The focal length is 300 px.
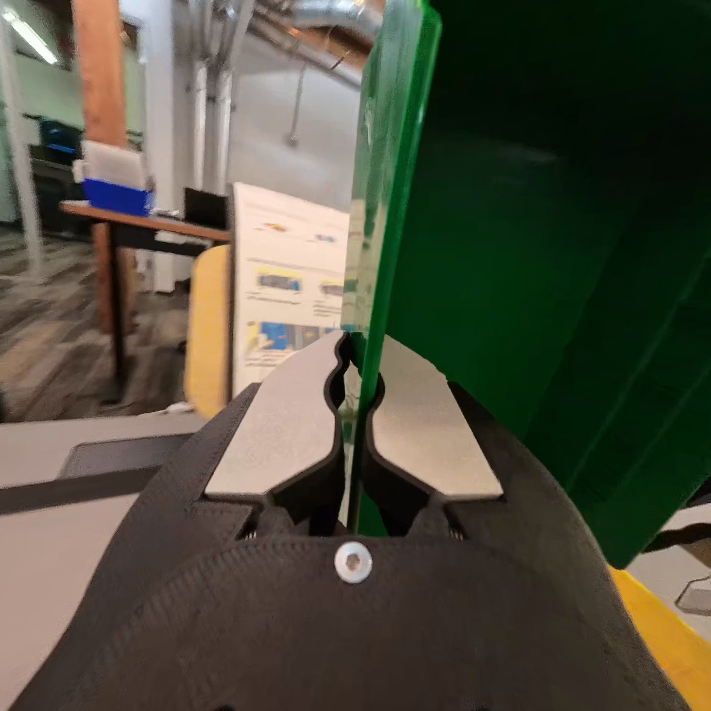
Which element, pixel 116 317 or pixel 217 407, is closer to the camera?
pixel 217 407

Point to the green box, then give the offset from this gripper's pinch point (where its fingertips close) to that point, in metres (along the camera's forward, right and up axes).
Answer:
[538,269], offset (0.049, 0.118, 0.045)

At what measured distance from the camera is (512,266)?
18.7cm

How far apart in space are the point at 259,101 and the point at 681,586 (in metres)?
4.951

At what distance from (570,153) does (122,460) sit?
23.49 inches

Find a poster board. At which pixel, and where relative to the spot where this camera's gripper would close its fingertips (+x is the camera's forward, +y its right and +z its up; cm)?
[292, 277], offset (27.6, -8.9, 10.0)

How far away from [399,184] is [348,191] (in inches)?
200.03

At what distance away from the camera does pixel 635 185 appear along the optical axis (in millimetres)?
182

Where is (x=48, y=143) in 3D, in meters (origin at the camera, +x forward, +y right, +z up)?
(4.201, -4.326, 2.981)

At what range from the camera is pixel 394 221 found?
0.246 feet

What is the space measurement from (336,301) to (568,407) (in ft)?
1.008

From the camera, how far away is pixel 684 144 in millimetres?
164

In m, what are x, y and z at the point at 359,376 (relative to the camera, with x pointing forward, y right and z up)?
(0.095, 0.001, -0.007)

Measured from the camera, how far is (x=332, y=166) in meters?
4.285

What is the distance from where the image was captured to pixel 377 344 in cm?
8.5

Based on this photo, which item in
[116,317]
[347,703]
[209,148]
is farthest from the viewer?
[209,148]

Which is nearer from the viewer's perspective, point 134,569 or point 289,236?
point 134,569

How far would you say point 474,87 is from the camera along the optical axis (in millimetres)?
143

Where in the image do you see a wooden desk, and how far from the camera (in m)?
[146, 227], 1.300 m

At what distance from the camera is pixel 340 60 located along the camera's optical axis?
321.9cm
